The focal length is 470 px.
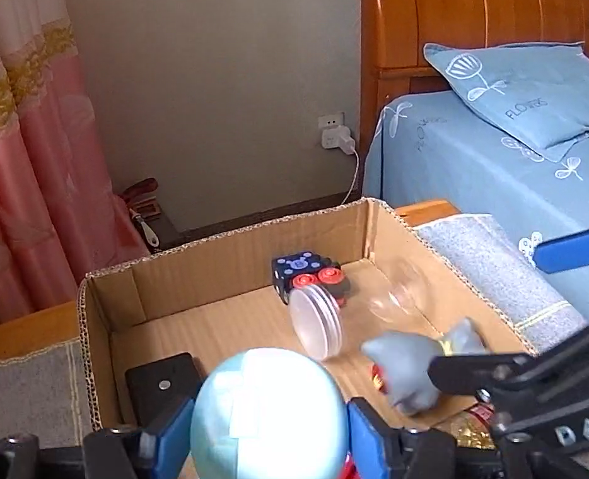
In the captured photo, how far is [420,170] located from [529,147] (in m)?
0.265

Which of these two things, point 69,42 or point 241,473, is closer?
point 241,473

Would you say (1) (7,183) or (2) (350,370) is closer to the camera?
(2) (350,370)

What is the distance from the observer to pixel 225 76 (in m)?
1.164

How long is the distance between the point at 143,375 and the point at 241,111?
1025 millimetres

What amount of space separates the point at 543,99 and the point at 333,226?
911 mm

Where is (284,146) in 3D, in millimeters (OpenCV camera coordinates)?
(-29, -270, 1341)

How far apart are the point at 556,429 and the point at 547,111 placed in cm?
107.9

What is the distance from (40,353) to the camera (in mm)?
350

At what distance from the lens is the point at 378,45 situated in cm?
109.7

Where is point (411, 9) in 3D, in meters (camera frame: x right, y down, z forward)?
(0.300, -0.591, 1.073)

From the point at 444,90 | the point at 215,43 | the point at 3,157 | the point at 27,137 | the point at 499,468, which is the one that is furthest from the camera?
the point at 444,90

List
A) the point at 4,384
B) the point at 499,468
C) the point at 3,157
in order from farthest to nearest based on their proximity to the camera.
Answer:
the point at 3,157, the point at 4,384, the point at 499,468

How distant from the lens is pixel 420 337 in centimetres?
28.7

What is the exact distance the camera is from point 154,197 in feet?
4.011

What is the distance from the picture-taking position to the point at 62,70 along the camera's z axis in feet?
2.389

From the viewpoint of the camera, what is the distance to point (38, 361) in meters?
0.342

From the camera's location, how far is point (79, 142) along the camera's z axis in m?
0.785

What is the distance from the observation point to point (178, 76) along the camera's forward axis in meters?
1.111

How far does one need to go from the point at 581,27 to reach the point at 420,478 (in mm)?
1762

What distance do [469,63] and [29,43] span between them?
0.990m

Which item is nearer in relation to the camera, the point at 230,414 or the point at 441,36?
the point at 230,414

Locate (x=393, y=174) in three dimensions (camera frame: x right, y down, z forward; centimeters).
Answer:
(25.4, -17.0, 119.1)
